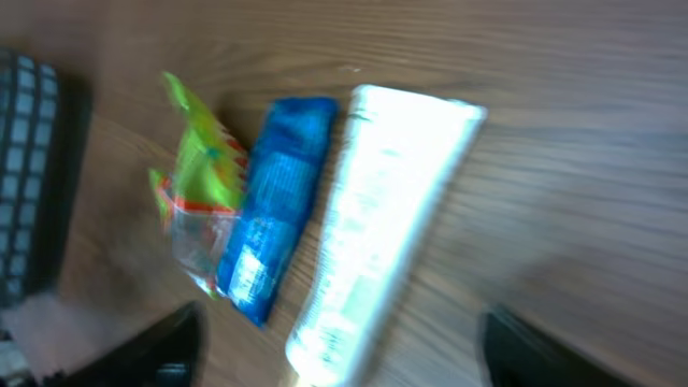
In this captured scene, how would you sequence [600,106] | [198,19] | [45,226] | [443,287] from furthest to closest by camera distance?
[45,226] → [198,19] → [443,287] → [600,106]

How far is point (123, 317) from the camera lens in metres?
0.41

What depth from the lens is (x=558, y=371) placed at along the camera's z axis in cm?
6.1

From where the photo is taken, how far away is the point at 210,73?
1.155 ft

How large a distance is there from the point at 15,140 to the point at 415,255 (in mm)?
504

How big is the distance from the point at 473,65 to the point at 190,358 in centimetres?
21.3

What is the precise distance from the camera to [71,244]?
1.637 feet

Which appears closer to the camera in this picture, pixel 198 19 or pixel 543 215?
pixel 543 215

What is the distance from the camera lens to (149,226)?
39.3 cm

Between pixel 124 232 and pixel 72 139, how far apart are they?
0.578 ft

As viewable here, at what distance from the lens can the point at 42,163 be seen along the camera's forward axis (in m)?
0.46

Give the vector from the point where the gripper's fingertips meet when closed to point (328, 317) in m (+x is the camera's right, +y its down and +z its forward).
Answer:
(-0.007, 0.041, 0.114)

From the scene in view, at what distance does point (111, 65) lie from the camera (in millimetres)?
469

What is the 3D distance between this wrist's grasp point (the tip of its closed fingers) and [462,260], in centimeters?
13.7

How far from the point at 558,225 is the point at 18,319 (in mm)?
801

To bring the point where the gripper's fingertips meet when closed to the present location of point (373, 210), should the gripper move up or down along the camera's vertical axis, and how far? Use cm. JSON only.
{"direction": "up", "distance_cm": 2.4}

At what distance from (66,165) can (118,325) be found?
241mm

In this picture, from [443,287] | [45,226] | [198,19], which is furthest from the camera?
[45,226]

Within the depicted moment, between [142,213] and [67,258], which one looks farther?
[67,258]

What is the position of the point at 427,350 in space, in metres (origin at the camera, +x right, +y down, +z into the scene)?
(0.054, 0.100, 0.218)

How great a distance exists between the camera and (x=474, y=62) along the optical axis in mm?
214

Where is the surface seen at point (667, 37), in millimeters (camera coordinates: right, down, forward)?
(157, -74, 167)

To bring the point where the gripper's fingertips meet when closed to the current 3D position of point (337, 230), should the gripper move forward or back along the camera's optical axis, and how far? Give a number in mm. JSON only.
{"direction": "forward", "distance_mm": 125}

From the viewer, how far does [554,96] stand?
190 mm

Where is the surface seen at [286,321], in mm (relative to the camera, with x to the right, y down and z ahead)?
(-43, 104, 279)

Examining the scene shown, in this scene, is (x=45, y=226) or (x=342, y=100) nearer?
(x=342, y=100)

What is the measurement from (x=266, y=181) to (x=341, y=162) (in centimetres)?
5.7
